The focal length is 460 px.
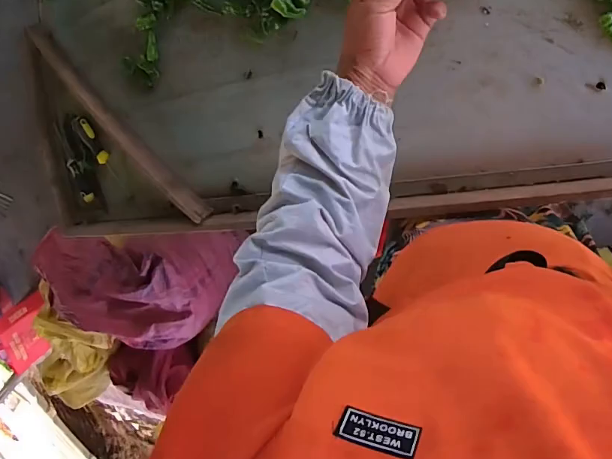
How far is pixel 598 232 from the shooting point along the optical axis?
1.224m

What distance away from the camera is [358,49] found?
0.397 meters

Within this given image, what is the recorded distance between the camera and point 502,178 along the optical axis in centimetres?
55.0

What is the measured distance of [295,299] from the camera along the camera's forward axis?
348 millimetres

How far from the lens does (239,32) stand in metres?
0.617

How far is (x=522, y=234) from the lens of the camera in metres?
0.467

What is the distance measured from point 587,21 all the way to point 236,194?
1.842 feet

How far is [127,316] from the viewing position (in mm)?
1293

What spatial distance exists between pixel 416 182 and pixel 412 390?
1.407 feet

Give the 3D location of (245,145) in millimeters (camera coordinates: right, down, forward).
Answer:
(-93, -121, 684)

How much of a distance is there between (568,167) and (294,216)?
14.45 inches

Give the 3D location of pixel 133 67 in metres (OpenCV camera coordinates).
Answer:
(-0.316, -0.257, 0.728)

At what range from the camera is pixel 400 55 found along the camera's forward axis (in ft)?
1.354

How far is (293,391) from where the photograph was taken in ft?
0.768

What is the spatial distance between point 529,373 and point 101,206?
0.861 meters

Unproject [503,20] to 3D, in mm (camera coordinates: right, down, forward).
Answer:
(224, -248, 469)
